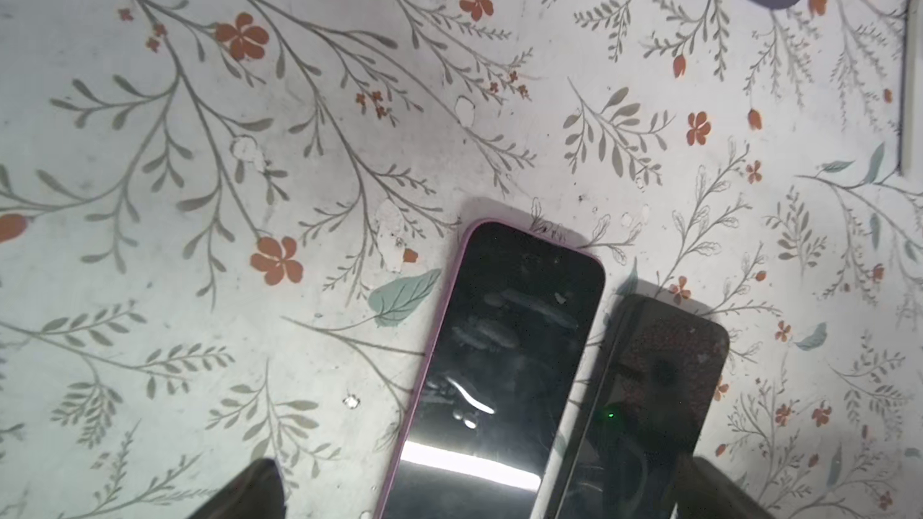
Q1. Should the operator aim the camera further left or right to frame the black phone at (629, 448) in the middle?
A1. right

Q2. Annotating this image, I draw a line starting at the black phone at (629, 448) and ending at the gripper. Does it head right or left?
A2. left

